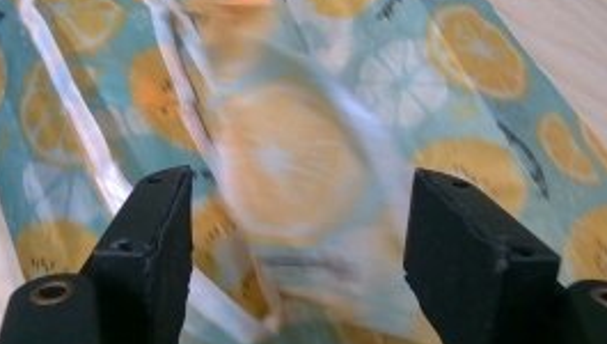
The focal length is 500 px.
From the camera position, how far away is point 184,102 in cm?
20.2

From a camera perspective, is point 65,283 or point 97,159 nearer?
point 65,283

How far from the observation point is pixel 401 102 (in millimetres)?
223

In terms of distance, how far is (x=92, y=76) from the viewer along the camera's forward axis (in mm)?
193

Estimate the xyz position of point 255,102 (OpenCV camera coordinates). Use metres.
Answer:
(-0.021, -0.029, 0.207)

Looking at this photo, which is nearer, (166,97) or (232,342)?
(232,342)

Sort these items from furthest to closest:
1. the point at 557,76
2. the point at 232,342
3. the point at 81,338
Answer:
the point at 557,76
the point at 232,342
the point at 81,338

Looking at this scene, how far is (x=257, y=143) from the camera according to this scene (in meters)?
0.200

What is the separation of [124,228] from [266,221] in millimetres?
115

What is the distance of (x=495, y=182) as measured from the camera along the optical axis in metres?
0.210

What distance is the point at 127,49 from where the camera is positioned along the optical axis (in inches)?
8.03

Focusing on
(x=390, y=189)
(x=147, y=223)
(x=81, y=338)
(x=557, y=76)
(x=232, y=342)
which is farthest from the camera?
(x=557, y=76)

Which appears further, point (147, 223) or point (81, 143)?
point (81, 143)

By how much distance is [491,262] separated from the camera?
75 millimetres

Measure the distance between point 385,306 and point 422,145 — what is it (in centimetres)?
7.3

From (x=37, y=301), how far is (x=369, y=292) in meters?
0.135

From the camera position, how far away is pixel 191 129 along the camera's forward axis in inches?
7.79

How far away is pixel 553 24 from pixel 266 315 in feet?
0.705

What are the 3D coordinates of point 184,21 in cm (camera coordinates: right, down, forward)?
(-5.4, -6.7, 21.8)

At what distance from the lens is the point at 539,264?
0.072 meters

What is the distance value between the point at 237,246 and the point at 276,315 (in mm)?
28

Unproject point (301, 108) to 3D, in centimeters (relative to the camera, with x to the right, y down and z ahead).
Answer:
(-0.1, -2.6, 20.7)
